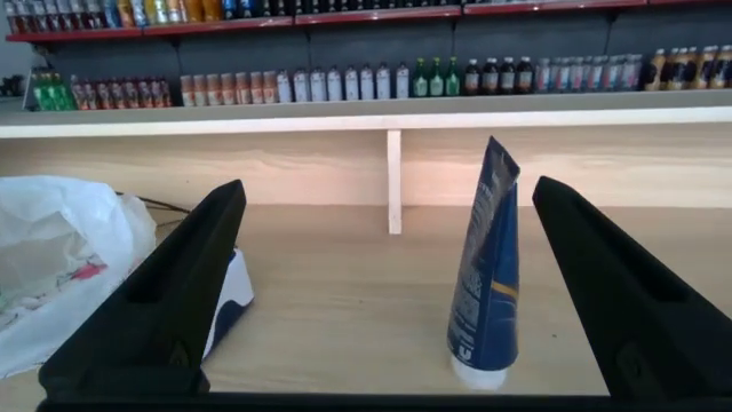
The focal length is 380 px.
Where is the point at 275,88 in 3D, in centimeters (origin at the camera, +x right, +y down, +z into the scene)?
(-47.9, -65.2, 201.9)

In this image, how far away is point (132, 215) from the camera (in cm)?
52.6

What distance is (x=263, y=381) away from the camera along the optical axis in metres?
0.356

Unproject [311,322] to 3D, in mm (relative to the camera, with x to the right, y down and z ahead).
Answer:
(-59, 125, 422)

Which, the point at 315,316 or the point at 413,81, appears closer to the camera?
the point at 315,316

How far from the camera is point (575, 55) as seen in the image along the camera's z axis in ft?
6.159

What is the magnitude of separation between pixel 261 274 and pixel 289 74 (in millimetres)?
1820

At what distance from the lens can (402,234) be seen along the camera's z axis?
578 millimetres

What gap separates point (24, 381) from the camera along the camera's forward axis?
36.7 cm

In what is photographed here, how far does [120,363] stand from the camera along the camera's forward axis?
63mm

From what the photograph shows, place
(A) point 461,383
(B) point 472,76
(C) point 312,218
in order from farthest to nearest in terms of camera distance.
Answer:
(B) point 472,76, (C) point 312,218, (A) point 461,383

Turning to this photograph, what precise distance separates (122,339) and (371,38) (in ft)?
7.004

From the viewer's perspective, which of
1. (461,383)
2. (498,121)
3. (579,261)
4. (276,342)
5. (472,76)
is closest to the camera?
(579,261)

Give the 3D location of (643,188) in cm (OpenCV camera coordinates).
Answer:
(43.6, -3.5, 58.6)

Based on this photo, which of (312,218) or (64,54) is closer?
(312,218)

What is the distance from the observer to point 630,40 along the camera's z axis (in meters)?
1.801

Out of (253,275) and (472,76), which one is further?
(472,76)

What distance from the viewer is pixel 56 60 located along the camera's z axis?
2.081 metres

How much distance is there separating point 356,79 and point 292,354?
5.844 ft

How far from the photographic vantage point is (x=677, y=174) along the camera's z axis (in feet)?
1.863

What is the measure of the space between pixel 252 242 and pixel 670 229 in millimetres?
622

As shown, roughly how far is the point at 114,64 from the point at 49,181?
1.964 metres
